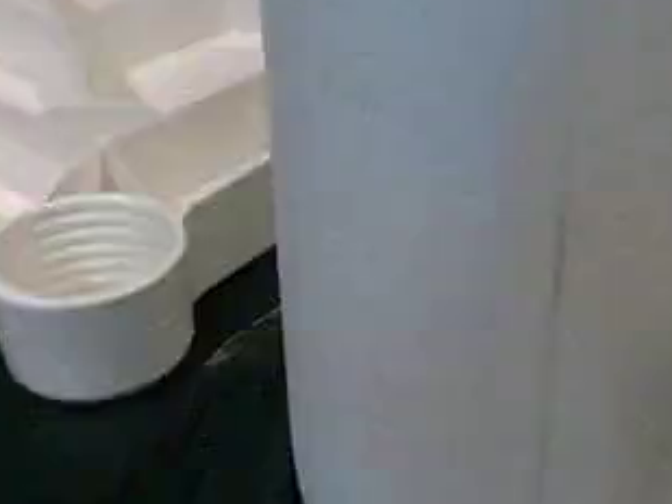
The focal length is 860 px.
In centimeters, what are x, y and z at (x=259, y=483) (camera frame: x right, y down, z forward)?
(-0.6, 1.8, 6.6)

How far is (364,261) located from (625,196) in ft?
0.056

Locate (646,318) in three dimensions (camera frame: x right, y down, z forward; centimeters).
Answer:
(2.0, 0.4, 5.3)

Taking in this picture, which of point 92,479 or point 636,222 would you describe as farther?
point 92,479

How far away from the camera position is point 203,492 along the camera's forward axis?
0.212 feet

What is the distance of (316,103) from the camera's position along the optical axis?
0.054 meters

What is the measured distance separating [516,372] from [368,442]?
0.013 m

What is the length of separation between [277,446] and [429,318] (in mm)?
21

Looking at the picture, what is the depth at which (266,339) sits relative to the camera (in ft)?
0.267

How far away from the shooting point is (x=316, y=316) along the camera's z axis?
61mm

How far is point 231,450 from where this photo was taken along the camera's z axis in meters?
0.069

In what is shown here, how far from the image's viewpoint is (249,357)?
0.079 meters

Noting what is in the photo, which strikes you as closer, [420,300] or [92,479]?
[420,300]

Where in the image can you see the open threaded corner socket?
[81,261]

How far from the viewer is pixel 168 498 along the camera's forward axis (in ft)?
0.211

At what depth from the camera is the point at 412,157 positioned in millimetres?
51
